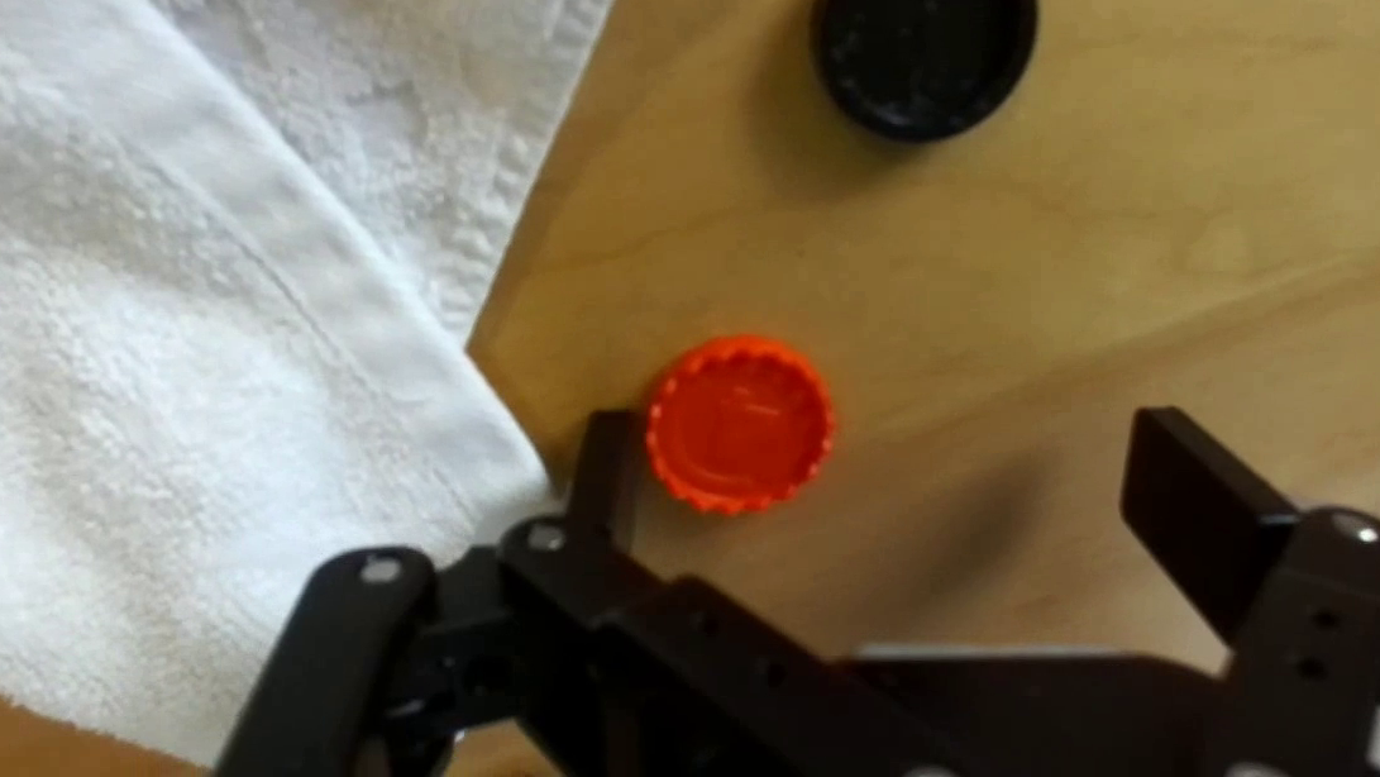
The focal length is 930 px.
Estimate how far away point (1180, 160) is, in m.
0.148
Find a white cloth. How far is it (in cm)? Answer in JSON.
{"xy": [214, 309], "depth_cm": 12.7}
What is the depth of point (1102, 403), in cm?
16.6
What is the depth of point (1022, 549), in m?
0.179
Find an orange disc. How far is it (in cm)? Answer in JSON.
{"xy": [740, 424], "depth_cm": 15.3}
